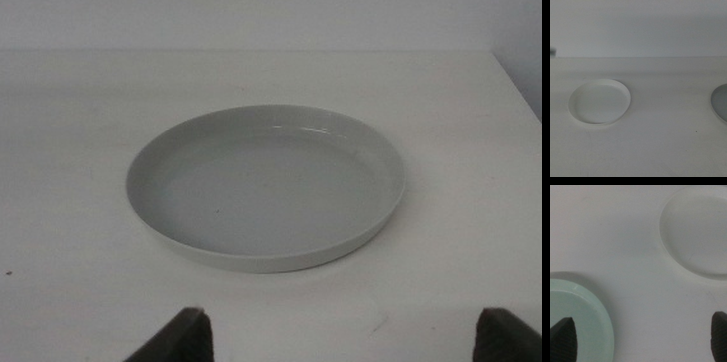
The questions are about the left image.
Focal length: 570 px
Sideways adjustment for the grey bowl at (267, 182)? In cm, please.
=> Left by 4.2 cm.
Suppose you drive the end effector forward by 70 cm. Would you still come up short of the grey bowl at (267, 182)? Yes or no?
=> No.
